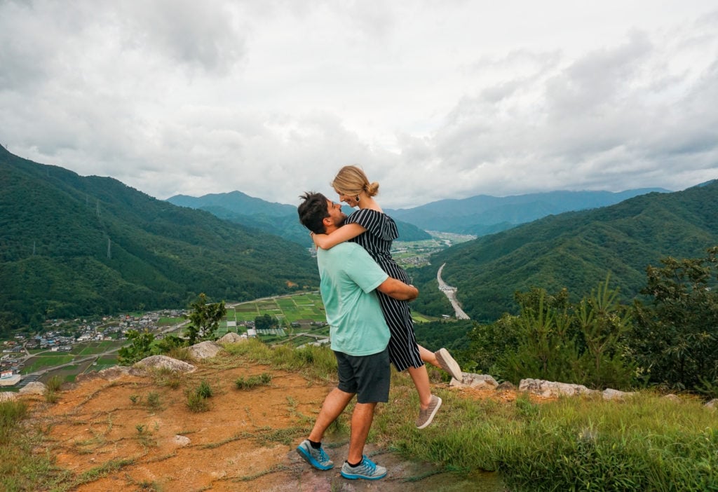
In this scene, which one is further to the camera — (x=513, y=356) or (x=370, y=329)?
(x=513, y=356)

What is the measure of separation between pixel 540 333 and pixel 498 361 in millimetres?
1236

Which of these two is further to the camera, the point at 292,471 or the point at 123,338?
the point at 123,338

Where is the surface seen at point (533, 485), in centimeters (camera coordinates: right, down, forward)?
(105, 143, 210)

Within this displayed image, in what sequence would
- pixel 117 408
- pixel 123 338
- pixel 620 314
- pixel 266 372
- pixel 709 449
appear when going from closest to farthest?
pixel 709 449
pixel 117 408
pixel 266 372
pixel 620 314
pixel 123 338

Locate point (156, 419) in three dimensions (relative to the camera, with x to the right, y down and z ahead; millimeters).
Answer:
(-2151, 1839, 3727)

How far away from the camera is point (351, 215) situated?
8.07ft

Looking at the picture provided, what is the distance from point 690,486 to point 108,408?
16.5ft

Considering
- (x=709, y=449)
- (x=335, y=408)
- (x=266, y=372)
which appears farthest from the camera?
(x=266, y=372)

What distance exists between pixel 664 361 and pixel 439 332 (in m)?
41.4

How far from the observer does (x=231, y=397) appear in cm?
439

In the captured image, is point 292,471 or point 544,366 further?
point 544,366

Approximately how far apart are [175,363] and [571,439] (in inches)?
208

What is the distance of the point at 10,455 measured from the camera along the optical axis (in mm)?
2797

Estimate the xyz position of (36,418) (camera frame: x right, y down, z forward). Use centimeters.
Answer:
(-336, 180, 366)

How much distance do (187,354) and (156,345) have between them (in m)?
0.94

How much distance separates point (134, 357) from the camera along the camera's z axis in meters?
6.40

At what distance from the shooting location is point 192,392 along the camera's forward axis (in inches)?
171

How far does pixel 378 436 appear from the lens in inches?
126

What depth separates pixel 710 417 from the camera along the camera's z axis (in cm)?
292

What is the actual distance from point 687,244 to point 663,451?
101 m

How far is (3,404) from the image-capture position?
355cm

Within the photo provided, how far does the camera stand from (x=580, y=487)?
1938 mm
